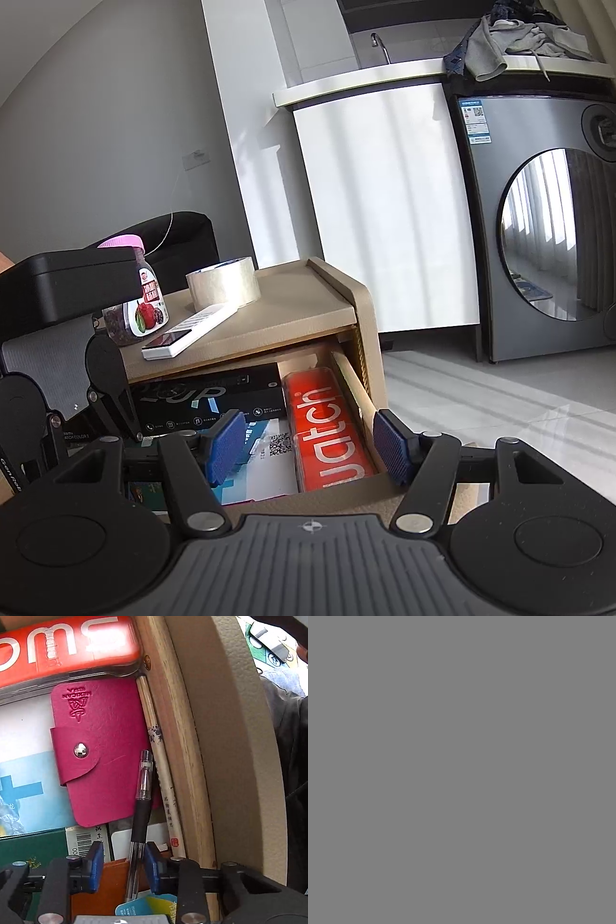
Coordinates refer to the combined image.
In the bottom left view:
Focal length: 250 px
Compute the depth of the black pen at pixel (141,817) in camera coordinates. approximately 16.4 cm
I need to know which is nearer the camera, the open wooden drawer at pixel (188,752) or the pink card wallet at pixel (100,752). the open wooden drawer
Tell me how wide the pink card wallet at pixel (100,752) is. approximately 6.7 cm
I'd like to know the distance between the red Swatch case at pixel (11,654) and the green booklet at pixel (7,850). approximately 14.1 cm
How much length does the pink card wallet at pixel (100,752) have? approximately 10.0 cm
